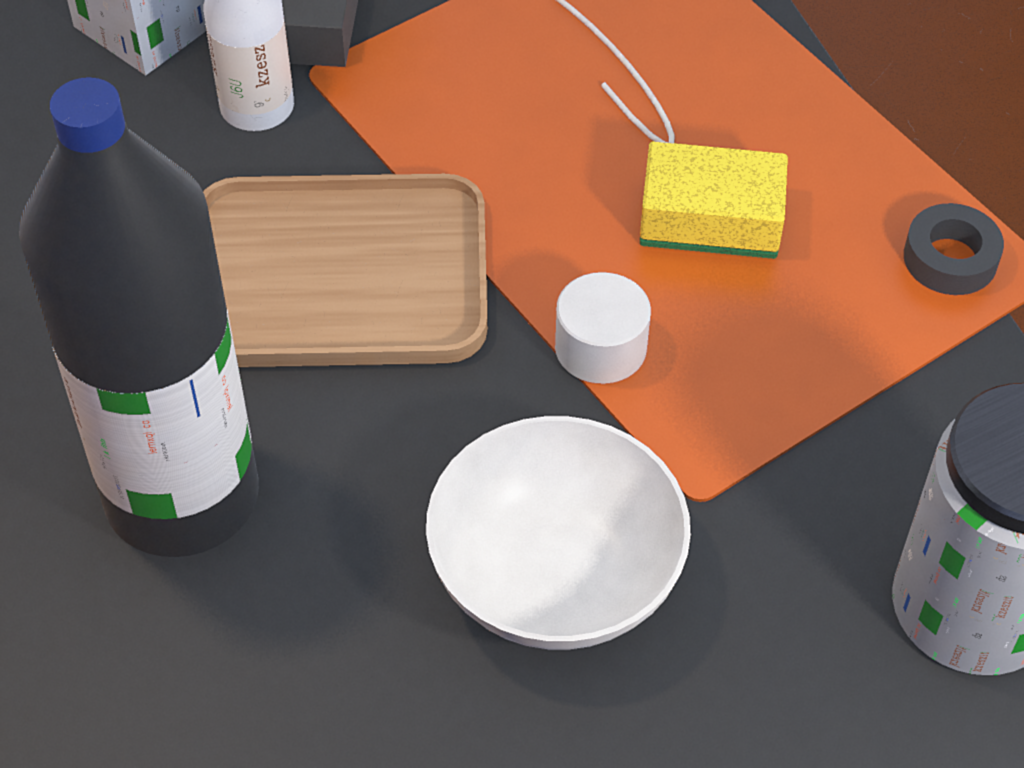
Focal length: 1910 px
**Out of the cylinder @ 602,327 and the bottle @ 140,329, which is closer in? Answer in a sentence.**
The bottle is the nearer one.

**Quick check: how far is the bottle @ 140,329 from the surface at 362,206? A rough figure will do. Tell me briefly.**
About 33 centimeters.

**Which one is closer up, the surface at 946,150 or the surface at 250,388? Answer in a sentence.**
The surface at 250,388 is the nearer one.

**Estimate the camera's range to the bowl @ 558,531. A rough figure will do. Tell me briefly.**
Looks like 106 centimeters.

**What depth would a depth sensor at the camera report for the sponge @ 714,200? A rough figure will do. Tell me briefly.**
Around 116 centimeters.

